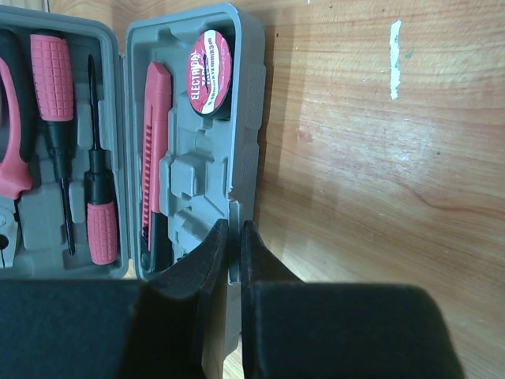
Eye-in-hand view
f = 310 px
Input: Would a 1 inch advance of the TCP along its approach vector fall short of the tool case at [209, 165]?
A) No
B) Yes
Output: B
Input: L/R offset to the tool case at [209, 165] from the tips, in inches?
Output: 0.6 inches to the left
